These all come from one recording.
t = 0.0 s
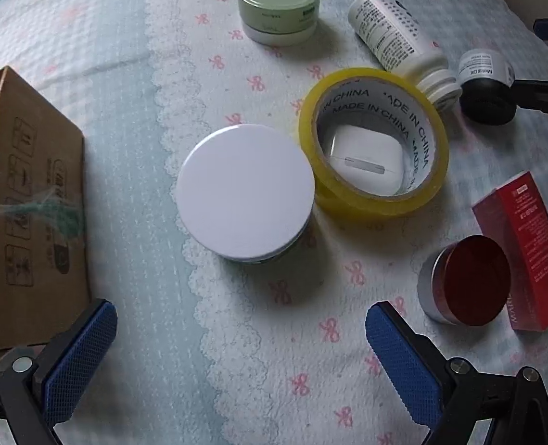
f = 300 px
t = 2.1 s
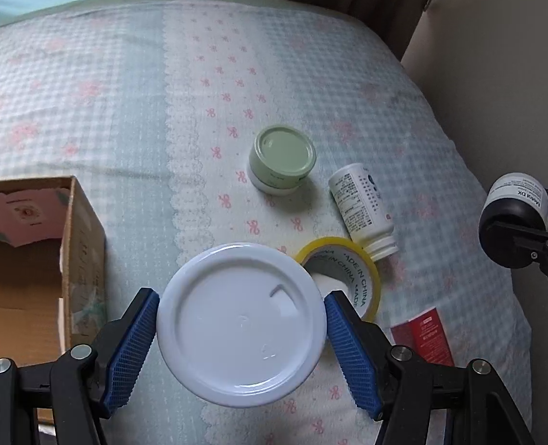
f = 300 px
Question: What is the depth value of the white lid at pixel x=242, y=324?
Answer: approx. 4 inches

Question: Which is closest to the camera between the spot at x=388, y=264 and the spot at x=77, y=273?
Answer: the spot at x=77, y=273

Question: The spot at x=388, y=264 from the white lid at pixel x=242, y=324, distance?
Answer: approx. 10 inches

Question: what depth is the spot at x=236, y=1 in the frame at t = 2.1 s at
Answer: approx. 19 inches

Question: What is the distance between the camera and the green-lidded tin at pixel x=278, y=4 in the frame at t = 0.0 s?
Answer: approx. 7 inches

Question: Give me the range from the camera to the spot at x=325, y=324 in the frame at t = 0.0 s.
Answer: approx. 7 inches

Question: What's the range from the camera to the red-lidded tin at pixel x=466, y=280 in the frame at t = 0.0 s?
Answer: approx. 5 inches

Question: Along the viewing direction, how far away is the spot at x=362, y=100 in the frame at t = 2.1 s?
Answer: approx. 17 inches

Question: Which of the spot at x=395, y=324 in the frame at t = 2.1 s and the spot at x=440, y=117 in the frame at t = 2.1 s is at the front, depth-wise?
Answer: the spot at x=395, y=324 in the frame at t = 2.1 s

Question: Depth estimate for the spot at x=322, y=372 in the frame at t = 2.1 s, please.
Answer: approx. 10 inches

